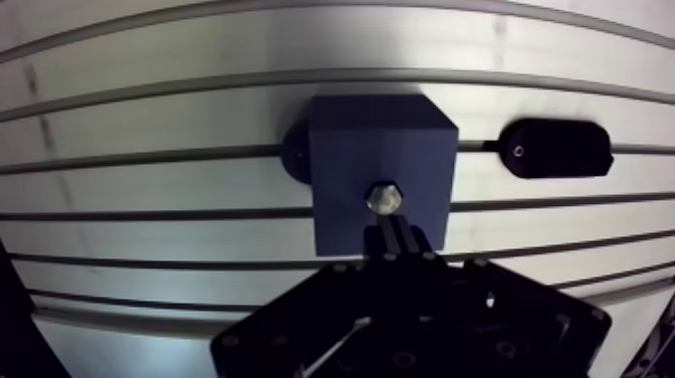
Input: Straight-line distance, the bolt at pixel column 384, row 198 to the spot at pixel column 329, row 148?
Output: approximately 37 mm
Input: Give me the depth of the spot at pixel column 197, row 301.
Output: approximately 330 mm
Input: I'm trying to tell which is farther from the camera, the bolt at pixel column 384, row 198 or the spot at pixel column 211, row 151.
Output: the spot at pixel column 211, row 151
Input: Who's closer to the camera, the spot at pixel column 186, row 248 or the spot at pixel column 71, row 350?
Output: the spot at pixel column 186, row 248
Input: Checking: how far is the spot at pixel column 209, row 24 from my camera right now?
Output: approximately 220 mm
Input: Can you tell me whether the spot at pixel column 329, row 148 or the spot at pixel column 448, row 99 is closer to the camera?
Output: the spot at pixel column 329, row 148
